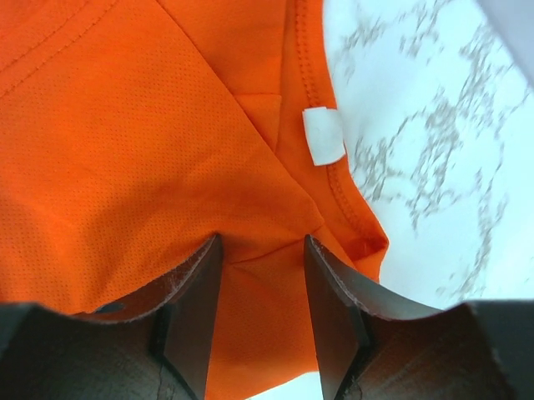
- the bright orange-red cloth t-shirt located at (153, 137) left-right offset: 4.4 centimeters to the left
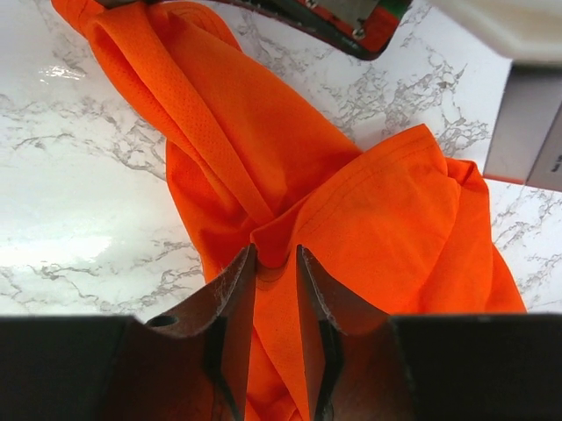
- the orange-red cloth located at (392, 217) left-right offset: 6.9 centimeters to the right
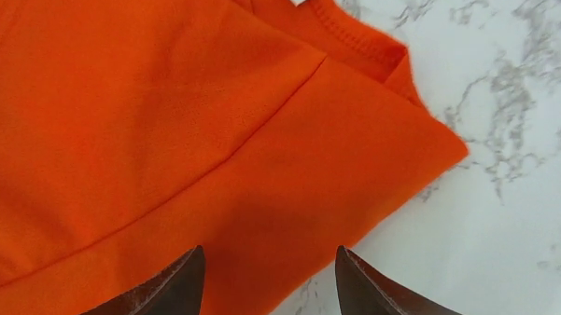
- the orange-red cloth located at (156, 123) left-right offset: 4.9 centimeters to the left
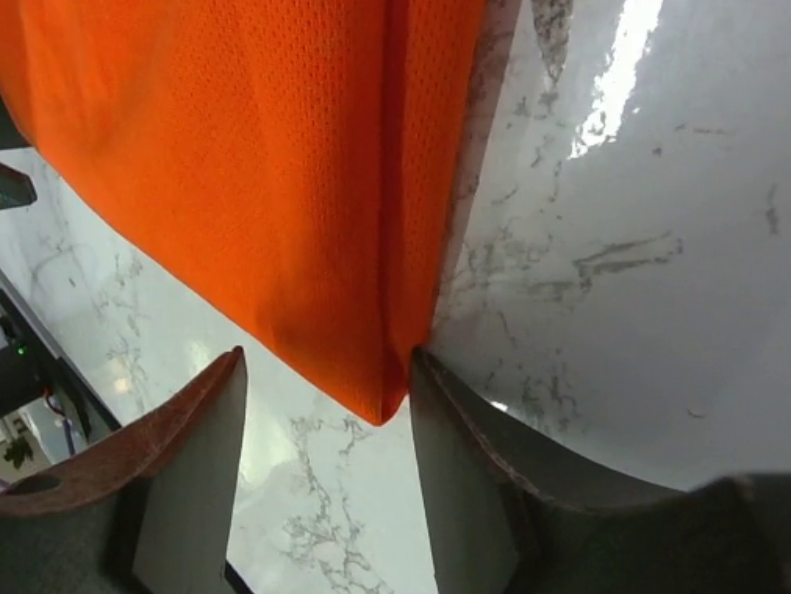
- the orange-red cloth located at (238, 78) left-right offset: 1.9 centimeters to the left
